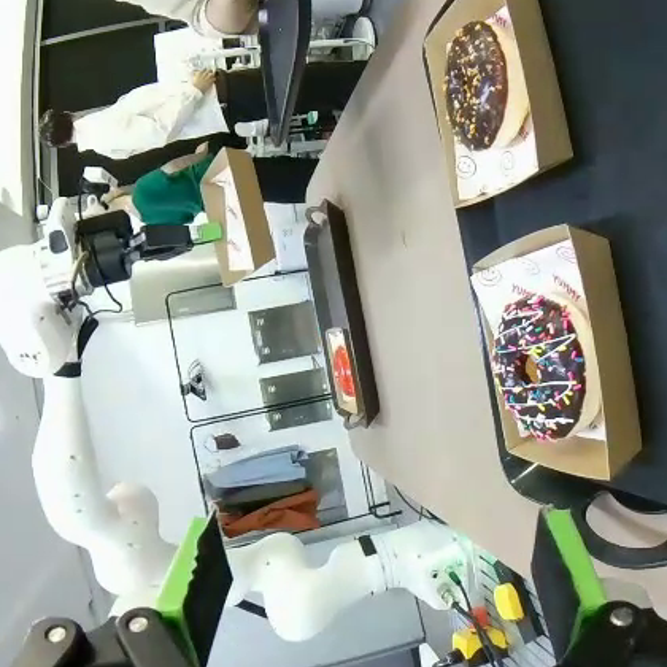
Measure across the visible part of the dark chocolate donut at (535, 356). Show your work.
True span: about 9.0 cm
Opposite edges: (539, 296), (539, 437)
Apparent span = 437 - 296 = 141 px
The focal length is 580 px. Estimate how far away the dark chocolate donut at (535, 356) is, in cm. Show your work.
Distance from the camera = focal length * true span / apparent span = 580 * 9.0 / 141 = 37.0 cm
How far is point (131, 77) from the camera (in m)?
3.94
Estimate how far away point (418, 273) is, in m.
0.64
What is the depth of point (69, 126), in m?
2.30
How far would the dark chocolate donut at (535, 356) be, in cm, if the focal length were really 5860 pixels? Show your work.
Distance from the camera = focal length * true span / apparent span = 5860 * 9.0 / 141 = 374.0 cm
